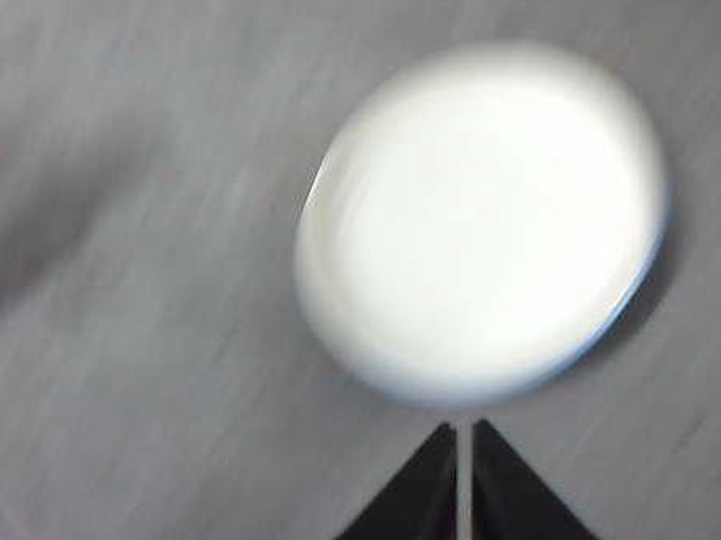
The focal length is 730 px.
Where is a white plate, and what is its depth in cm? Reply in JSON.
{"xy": [480, 217], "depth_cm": 45.0}
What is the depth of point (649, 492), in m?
0.349
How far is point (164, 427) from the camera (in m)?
0.431
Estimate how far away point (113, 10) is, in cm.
65.5
